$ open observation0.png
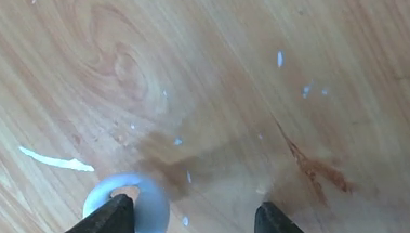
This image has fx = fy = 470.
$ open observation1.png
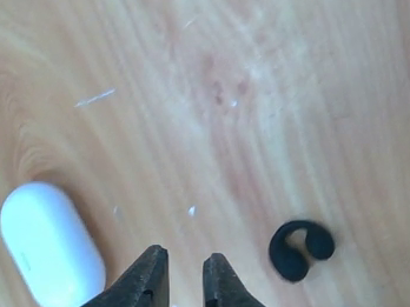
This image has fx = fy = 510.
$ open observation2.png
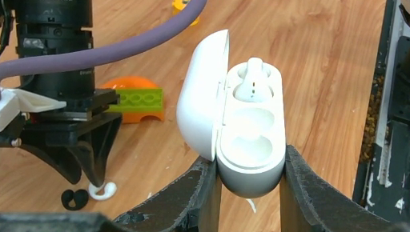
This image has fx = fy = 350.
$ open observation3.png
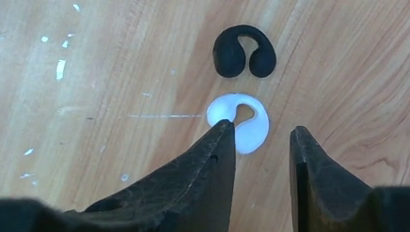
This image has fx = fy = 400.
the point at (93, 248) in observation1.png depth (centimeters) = 23.6
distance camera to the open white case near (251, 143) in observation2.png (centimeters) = 11.7
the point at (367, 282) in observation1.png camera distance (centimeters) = 20.0
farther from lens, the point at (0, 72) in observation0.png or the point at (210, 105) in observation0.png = point at (0, 72) in observation0.png
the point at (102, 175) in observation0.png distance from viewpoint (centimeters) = 17.1
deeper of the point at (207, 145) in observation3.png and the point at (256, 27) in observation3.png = point at (256, 27) in observation3.png
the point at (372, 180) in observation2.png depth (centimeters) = 39.1
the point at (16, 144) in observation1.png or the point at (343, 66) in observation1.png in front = point at (343, 66) in observation1.png
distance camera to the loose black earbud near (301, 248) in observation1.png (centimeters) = 20.7
